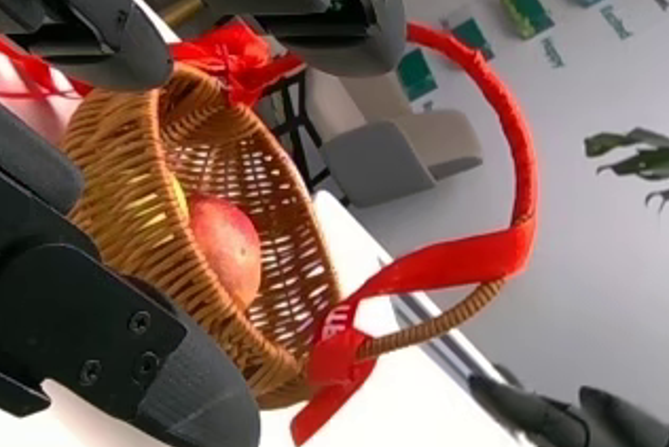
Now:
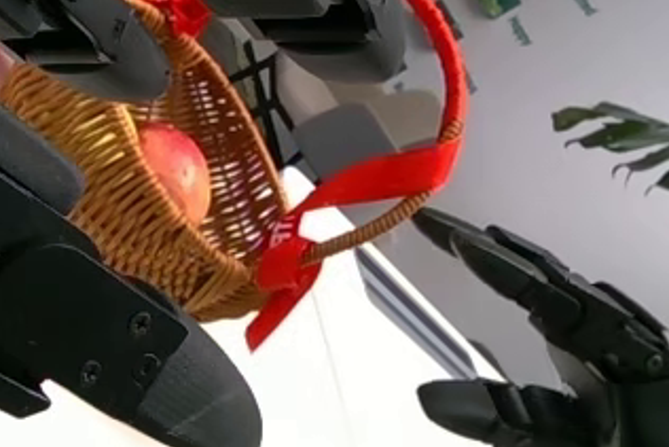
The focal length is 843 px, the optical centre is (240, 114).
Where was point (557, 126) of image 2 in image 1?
[590, 151]
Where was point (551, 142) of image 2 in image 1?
[582, 168]
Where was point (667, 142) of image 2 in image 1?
out of view
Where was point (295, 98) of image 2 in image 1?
[324, 116]
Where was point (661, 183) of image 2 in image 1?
out of view
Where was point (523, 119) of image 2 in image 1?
[554, 142]
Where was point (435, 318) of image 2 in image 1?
[463, 346]
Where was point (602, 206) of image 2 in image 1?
[633, 233]
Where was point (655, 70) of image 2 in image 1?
out of view
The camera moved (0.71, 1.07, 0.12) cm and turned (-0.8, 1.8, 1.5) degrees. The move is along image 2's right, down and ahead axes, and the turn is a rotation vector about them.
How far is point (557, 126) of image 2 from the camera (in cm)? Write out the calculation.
Match in image 1: (590, 151)
Lens distortion: small
Without the rotation = (590, 151) rotated by (0.8, -1.8, -1.5) degrees = (560, 130)
Disparity in y = 130 − 126 = 4 px, too small to triangulate
Depth ≈ 203.0 cm
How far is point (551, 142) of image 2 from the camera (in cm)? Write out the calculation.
Match in image 1: (582, 168)
Lens distortion: small
Without the rotation = (582, 168) rotated by (0.8, -1.8, -1.5) degrees = (552, 147)
Disparity in y = 147 − 142 = 5 px, too small to triangulate
Depth ≈ 305.0 cm
